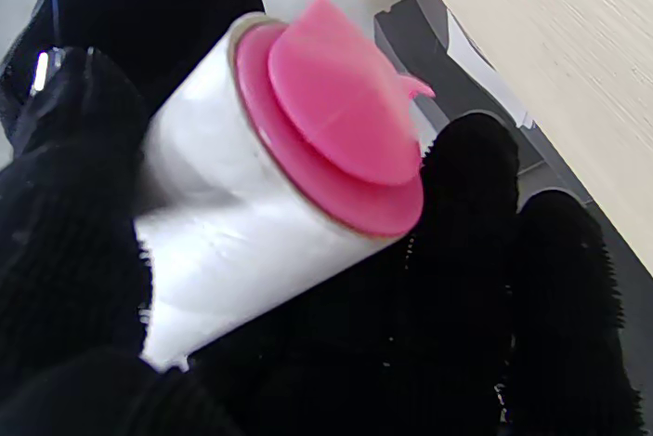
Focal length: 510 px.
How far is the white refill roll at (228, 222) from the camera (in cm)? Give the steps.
True size ≈ 4.5 cm
Edge pixels: (166, 103), (273, 307)
Apparent size = √((273 - 166)² + (307 - 103)²) = 230 px
Depth = focal length × true size / apparent size = 510 × 4.5 / 230 = 10.0 cm
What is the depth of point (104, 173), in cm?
7.8
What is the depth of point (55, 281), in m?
0.064
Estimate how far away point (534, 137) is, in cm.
58.7
